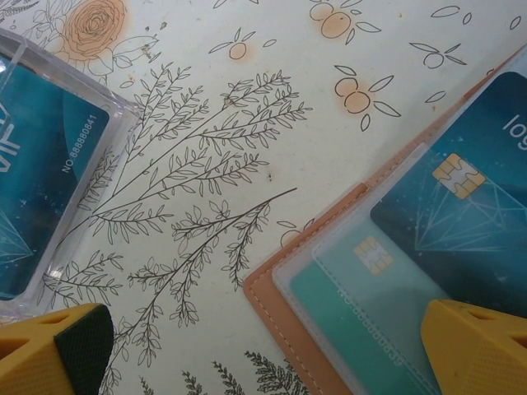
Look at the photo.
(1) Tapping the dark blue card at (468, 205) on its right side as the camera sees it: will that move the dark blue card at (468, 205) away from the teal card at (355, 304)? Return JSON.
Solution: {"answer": "no"}
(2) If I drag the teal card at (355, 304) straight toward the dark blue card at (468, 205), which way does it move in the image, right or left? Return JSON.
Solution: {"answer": "right"}
